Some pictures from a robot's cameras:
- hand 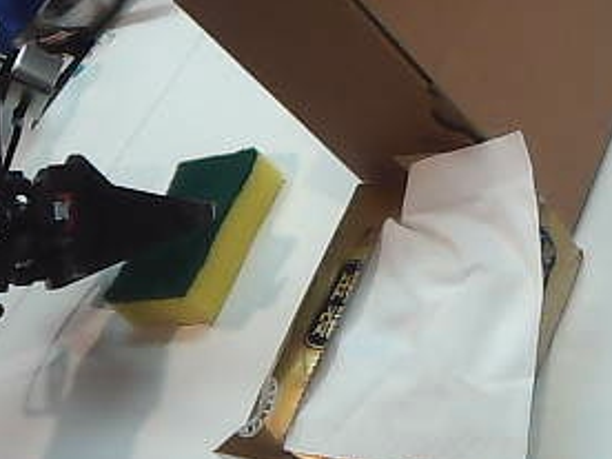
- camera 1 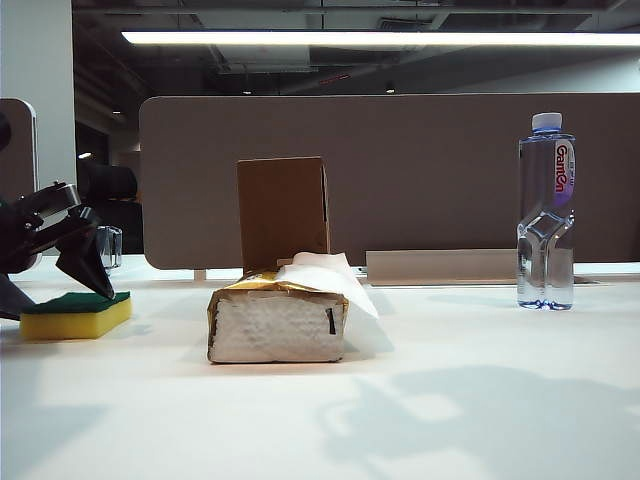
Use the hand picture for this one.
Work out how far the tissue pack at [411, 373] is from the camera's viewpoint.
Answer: 0.360 m.
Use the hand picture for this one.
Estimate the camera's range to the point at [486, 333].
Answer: 0.355 m.
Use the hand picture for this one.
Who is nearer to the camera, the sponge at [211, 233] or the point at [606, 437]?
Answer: The point at [606, 437].
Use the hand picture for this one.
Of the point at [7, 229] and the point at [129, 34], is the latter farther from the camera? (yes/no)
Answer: Yes.
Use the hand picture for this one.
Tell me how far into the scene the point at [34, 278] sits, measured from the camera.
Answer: 0.569 m.
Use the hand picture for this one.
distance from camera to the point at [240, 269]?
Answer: 0.584 m.
